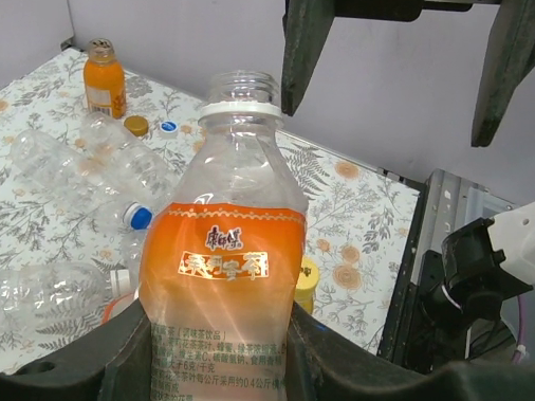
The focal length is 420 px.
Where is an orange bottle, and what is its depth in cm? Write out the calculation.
Position in the image: (103, 71)
Opposite edges: (102, 39), (106, 113)
Size in the image = sqrt((106 - 102)**2 + (113 - 39)**2) = 74 px
Physical size ~ 10.9 cm
Distance from the camera = focal length * physical size / size in the image = 420 * 10.9 / 74 = 61.9 cm
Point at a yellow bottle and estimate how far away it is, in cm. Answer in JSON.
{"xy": [310, 274], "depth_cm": 28.9}
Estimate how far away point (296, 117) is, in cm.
75.6
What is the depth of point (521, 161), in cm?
64.7
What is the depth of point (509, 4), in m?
0.137
